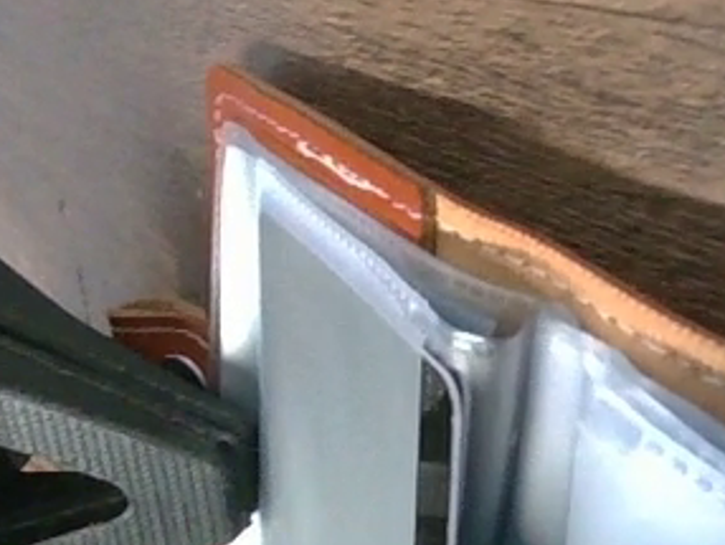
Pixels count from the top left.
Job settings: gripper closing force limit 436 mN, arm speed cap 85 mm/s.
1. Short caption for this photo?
Open card holder with clear plastic sleeves
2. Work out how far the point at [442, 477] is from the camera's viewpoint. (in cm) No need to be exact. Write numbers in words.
nine centimetres
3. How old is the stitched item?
Can't tell from a photo.
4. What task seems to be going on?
The gripper seems to be handling an open wallet or card holder, perhaps to turn its sleeves or move a card.
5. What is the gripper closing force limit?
The gripper closing force limit is 436 mN.
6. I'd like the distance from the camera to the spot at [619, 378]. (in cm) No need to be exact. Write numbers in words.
eight centimetres
